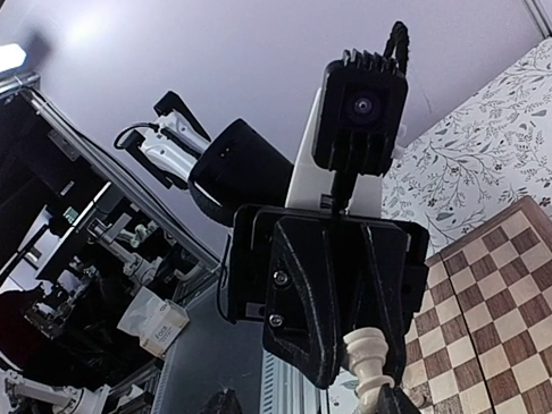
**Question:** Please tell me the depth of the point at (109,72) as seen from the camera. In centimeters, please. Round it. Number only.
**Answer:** 78

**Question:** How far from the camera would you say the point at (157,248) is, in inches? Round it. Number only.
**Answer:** 57

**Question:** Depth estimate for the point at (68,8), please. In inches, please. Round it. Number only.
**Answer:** 28

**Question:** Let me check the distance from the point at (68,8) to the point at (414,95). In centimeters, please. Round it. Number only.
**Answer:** 80

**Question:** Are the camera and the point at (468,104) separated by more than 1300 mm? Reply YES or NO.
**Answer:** NO

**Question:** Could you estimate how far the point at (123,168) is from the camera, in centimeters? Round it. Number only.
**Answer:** 89

